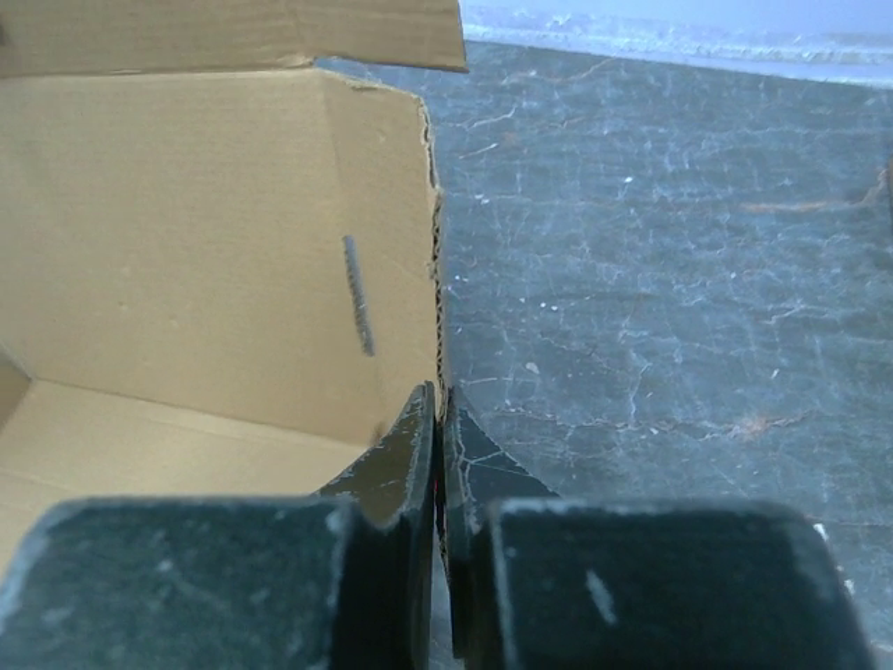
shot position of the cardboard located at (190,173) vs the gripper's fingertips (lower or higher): higher
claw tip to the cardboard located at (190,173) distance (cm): 14
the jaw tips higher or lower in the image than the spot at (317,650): higher
